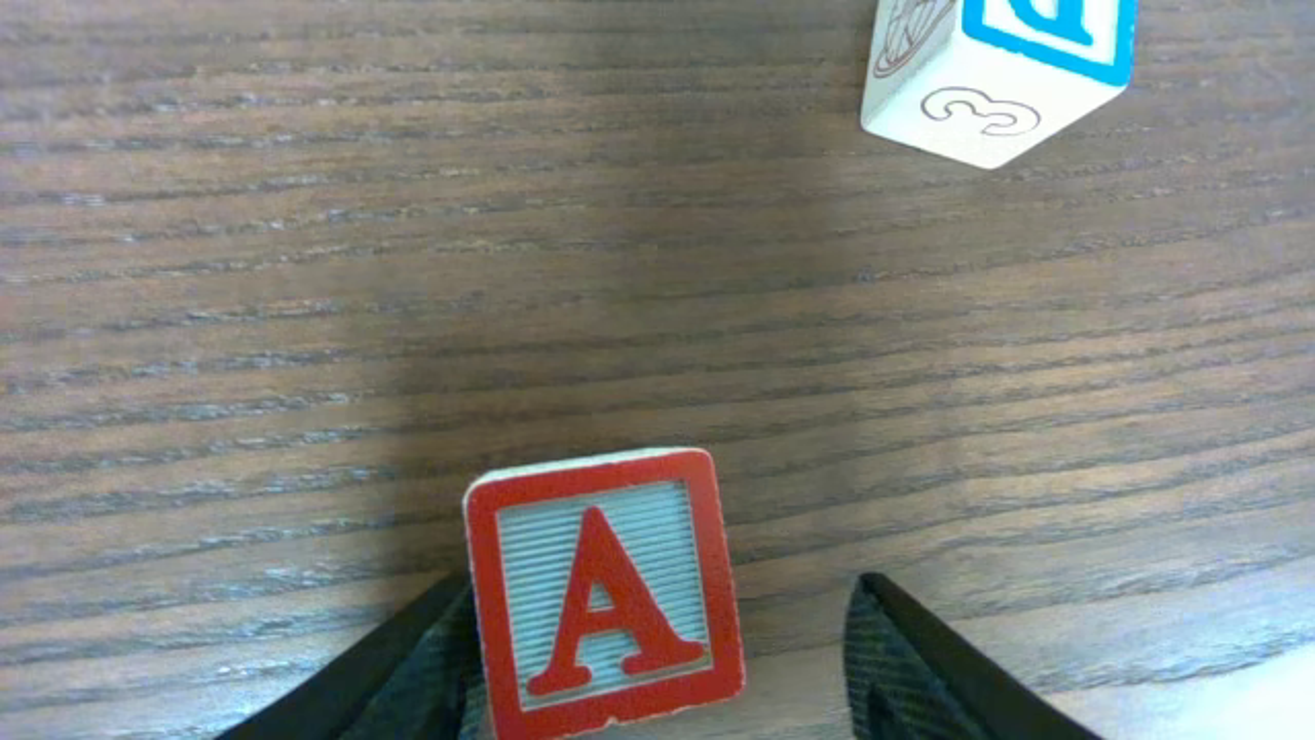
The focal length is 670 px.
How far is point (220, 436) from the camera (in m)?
0.097
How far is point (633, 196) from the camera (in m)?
0.114
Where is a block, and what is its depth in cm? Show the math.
Pixel: (993, 70)
Endpoints: (866, 84), (1126, 84)
Apparent span = 1126 - 866 = 260 px
True span ≈ 4.0 cm
Depth = focal length · true span / apparent span = 670 · 4.0 / 260 = 10.3 cm
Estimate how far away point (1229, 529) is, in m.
0.131
